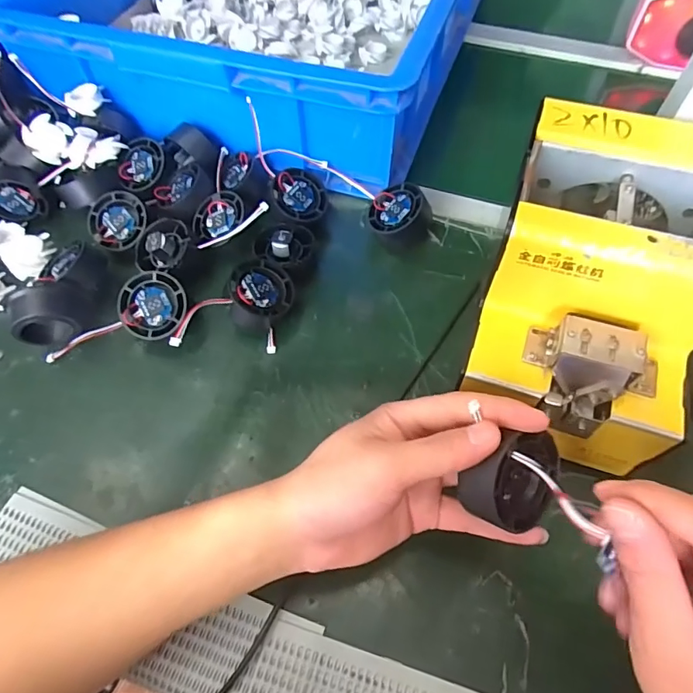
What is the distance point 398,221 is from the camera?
42.0 cm

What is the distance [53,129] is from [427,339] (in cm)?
39.8

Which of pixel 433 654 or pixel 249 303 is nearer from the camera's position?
pixel 433 654

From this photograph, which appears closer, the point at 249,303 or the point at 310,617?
the point at 310,617

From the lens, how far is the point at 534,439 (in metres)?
0.241

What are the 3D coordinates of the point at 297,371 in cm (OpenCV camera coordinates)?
(-3.8, 2.0, 37.3)

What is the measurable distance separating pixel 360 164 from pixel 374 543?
0.339 meters

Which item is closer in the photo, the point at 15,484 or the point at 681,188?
the point at 681,188

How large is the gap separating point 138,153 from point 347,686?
0.473 metres

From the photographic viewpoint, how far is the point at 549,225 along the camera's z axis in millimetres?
252

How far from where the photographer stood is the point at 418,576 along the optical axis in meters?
0.299

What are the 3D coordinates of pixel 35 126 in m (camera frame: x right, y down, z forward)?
(-0.286, -0.202, 0.440)

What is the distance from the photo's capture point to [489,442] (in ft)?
0.740

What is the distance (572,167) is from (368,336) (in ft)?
0.605

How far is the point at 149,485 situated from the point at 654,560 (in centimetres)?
29.0

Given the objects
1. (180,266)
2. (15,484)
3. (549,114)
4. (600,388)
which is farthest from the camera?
(180,266)

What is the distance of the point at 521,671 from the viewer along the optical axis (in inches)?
10.59

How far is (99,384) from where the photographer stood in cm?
36.9

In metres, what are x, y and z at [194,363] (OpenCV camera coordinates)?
(-0.122, 0.014, 0.382)

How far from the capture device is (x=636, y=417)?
0.267 metres

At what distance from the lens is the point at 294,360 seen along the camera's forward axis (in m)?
0.379

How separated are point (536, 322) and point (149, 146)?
393mm

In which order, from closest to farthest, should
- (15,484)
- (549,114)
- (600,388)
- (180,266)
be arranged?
(600,388)
(549,114)
(15,484)
(180,266)
